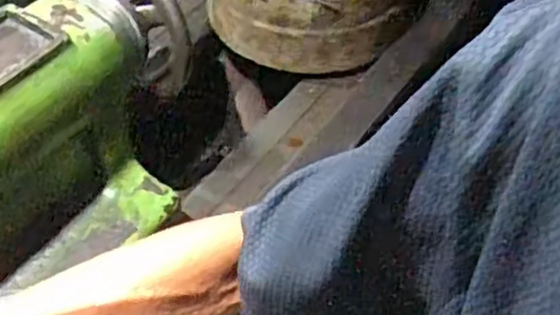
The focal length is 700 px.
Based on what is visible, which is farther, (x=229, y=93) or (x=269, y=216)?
(x=229, y=93)

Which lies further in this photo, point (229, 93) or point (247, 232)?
point (229, 93)

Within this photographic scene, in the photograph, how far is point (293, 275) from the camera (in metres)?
0.39

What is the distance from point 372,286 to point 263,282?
65 millimetres

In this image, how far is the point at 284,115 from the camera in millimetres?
997

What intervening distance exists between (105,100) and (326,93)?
1.385 feet

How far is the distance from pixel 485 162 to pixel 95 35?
0.46 meters

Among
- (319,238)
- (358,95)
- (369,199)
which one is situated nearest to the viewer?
(369,199)

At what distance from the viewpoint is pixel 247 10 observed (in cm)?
97.1

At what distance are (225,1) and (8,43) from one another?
41.7 centimetres

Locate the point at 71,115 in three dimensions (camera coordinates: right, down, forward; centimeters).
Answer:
(-20.0, -4.0, 65.8)

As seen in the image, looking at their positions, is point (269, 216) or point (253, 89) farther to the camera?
point (253, 89)

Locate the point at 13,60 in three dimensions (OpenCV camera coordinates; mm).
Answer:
(-238, -87, 611)

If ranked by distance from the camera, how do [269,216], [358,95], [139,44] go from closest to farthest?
[269,216] < [139,44] < [358,95]

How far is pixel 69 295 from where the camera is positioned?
432 mm

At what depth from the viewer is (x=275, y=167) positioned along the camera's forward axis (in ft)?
2.99

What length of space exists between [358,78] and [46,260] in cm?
54.7

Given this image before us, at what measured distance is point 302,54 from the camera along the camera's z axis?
1.01 meters

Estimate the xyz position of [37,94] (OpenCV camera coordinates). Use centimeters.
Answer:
(-21.6, -5.7, 61.2)

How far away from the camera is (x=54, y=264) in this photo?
697mm

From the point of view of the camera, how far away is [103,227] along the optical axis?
0.73 metres

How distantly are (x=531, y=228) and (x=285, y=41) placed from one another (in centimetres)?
75.3

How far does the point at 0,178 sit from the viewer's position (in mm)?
622
